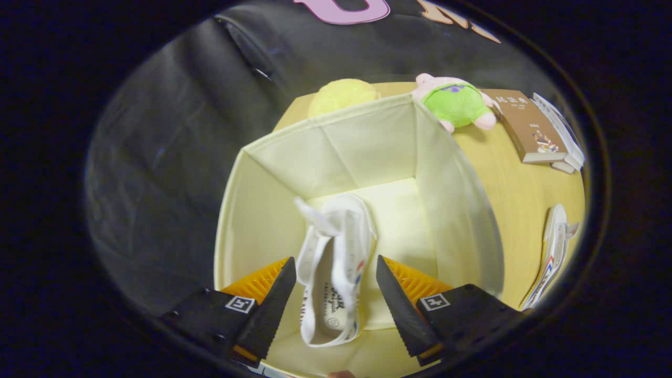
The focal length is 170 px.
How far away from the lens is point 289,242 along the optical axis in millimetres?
222

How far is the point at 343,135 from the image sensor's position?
0.171 meters

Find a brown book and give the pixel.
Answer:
(530,132)

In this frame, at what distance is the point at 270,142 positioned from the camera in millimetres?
171

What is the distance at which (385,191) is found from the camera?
26.1 cm

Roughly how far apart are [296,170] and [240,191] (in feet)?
0.273

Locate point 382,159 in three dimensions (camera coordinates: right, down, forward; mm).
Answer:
(55, -53, 211)

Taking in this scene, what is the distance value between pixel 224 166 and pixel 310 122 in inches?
21.84

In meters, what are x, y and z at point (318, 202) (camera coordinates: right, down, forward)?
(-0.036, 0.014, 0.287)

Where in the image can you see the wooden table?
[514,195]

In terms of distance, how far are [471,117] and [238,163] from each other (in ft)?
1.169

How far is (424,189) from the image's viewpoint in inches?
8.15

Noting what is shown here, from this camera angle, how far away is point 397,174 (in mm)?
243

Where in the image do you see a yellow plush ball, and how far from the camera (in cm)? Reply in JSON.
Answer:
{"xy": [341, 94], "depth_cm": 27.9}

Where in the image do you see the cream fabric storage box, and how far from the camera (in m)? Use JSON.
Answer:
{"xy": [367, 137], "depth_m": 0.175}

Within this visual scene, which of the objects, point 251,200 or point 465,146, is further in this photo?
point 465,146

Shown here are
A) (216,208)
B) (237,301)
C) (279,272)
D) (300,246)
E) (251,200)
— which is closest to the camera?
(237,301)

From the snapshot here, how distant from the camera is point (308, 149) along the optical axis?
18.7 cm

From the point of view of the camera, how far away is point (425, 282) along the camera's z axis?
0.088 metres

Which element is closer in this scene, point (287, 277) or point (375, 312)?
point (287, 277)

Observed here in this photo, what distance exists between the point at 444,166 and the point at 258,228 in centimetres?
19.9
